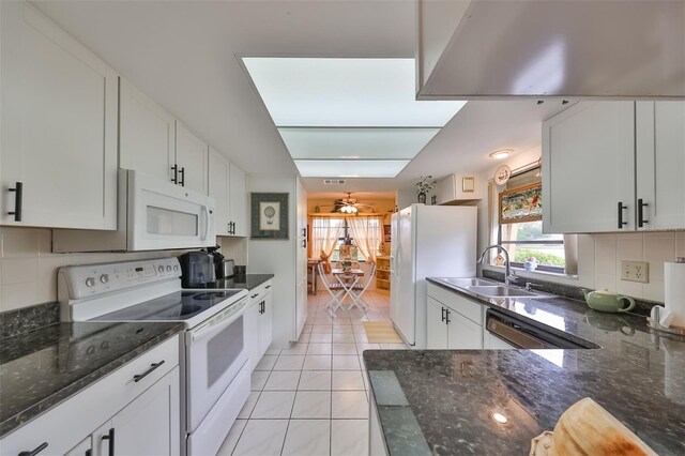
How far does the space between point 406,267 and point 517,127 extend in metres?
1.72

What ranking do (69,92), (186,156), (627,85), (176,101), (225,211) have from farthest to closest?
(225,211), (186,156), (176,101), (69,92), (627,85)

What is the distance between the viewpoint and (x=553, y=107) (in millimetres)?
1533

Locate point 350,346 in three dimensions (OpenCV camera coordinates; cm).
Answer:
(9, 136, 296)

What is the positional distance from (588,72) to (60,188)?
1732 millimetres

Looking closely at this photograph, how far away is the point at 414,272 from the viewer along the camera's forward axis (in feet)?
9.12

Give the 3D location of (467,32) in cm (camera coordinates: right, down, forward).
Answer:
(24, -37, 49)

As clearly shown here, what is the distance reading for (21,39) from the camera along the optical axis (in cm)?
86

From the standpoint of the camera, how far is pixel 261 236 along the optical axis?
297 centimetres

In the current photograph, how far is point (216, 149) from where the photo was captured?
2.23 meters

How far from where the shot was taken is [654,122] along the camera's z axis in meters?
1.11

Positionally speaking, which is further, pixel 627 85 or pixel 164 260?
pixel 164 260

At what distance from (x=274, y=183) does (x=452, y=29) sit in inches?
106

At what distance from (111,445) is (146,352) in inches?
10.9

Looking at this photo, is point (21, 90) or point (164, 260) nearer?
point (21, 90)

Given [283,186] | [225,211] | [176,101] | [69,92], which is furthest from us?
[283,186]

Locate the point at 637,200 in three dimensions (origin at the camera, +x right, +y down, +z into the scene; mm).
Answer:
(1352, -125, 1177)

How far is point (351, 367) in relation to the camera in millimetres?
2453

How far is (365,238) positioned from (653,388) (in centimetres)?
530

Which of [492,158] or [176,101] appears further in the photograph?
[492,158]

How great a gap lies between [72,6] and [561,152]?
2.40m

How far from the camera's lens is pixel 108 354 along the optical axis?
883 millimetres

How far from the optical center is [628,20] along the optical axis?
1.66 ft
